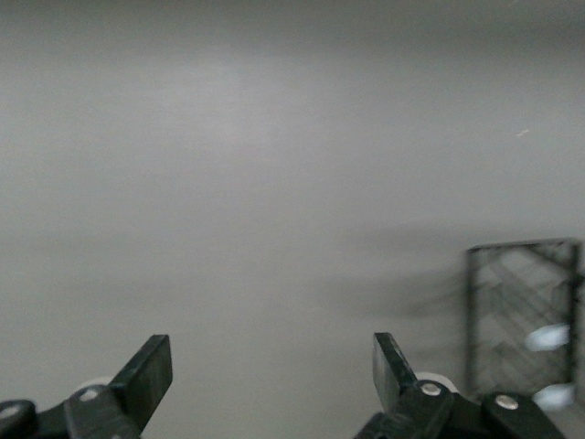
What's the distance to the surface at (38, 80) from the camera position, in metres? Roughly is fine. The surface at (38, 80) sits about 0.49 m away.
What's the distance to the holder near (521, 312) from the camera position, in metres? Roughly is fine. The holder near (521, 312) sits about 0.48 m away.
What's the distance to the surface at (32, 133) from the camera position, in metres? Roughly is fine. The surface at (32, 133) sits about 0.51 m away.
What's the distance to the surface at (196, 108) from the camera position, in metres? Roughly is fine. The surface at (196, 108) sits about 0.48 m away.
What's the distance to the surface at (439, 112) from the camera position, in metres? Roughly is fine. The surface at (439, 112) sits about 0.44 m away.
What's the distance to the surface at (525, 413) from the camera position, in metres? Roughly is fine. The surface at (525, 413) sits about 0.09 m away.
